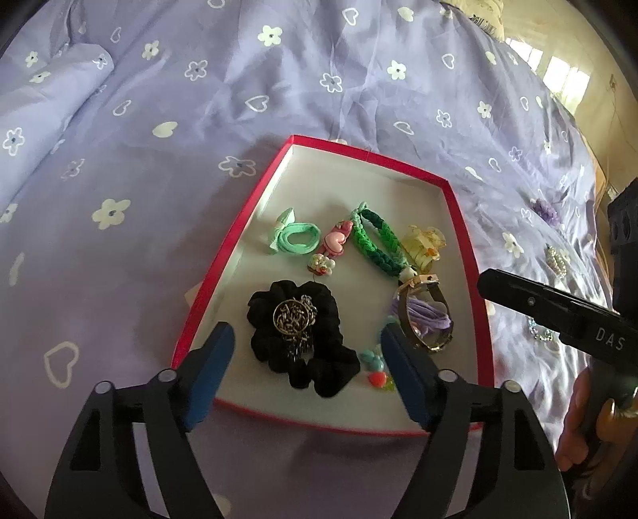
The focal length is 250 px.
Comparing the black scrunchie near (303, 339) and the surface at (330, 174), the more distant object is the surface at (330, 174).
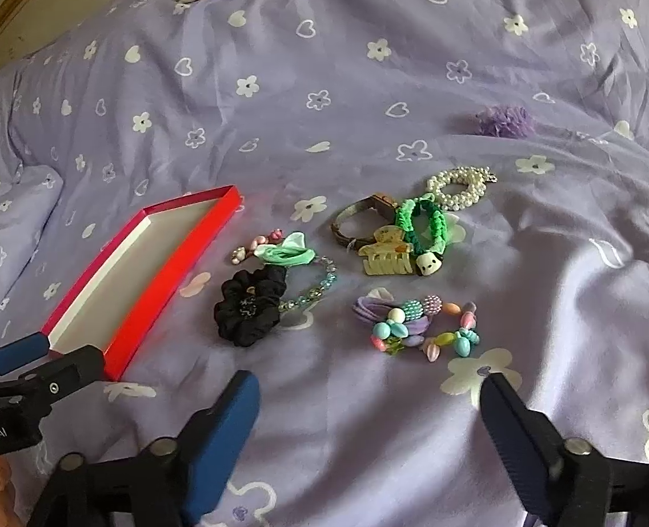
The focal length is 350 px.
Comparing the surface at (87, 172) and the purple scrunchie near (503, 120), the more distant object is the surface at (87, 172).
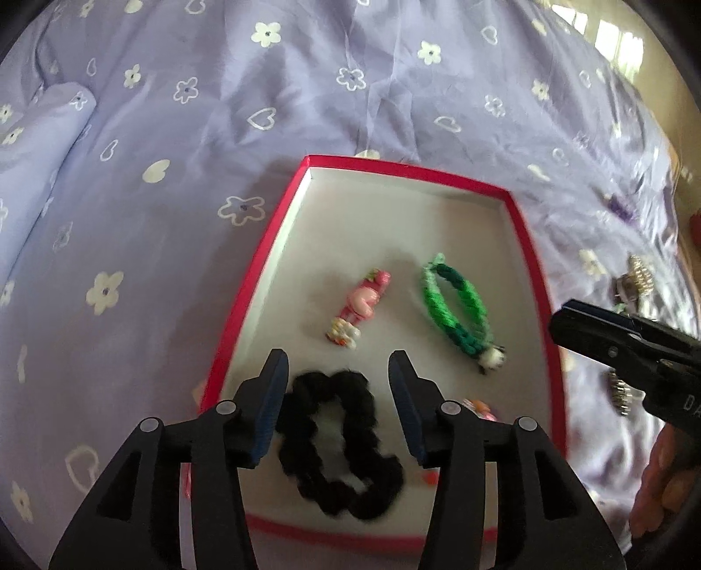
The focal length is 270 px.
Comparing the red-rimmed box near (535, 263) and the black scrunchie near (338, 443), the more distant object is the red-rimmed box.
